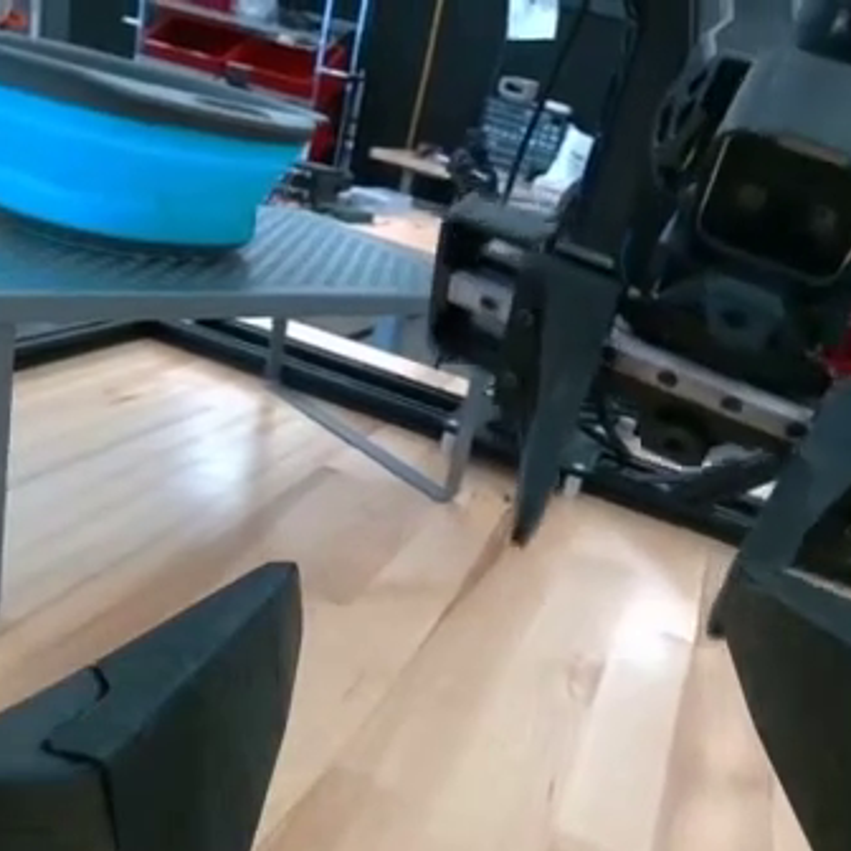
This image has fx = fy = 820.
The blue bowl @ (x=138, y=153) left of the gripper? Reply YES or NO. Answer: YES
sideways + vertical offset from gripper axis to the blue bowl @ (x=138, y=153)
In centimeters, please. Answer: 14.6 cm to the left; 6.1 cm up
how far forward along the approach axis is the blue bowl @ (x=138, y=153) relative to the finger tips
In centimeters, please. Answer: 28.7 cm
